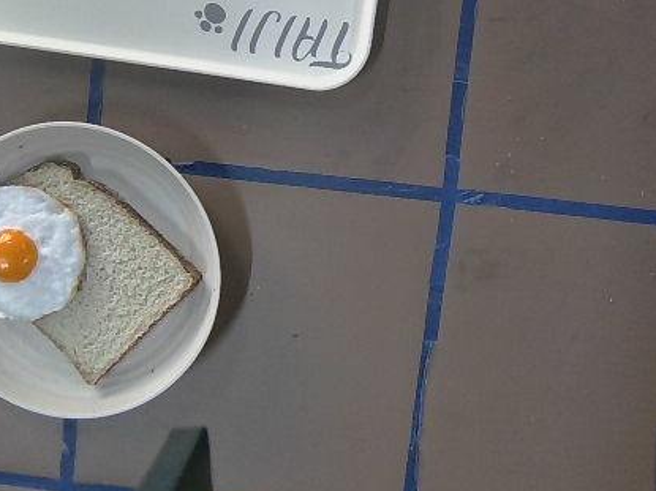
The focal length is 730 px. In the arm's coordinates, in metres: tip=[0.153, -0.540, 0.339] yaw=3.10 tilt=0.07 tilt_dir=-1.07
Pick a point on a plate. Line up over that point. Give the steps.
Plate: at (150, 183)
Where the gripper would land: (413, 243)
Error right in the image ~ -0.176 m
Error up in the image ~ 0.045 m
Image right, in the arm's axes = (cos(yaw), sin(yaw)) = (cos(3.10), sin(3.10)) = (-0.999, 0.042)
Image up, in the arm's axes = (-sin(yaw), cos(yaw)) = (-0.042, -0.999)
Move = error right * image right + error up * image up = -0.176 * (-0.999, 0.042) + 0.045 * (-0.042, -0.999) = (0.174, -0.052) m
Target = tip + move = (0.153, -0.540) + (0.174, -0.052) = (0.327, -0.592) m
Length of the move = sqrt(0.174**2 + (-0.052)**2) = 0.182 m
Lined up already (within 0.02 m)? 0.182 >= 0.02, so no
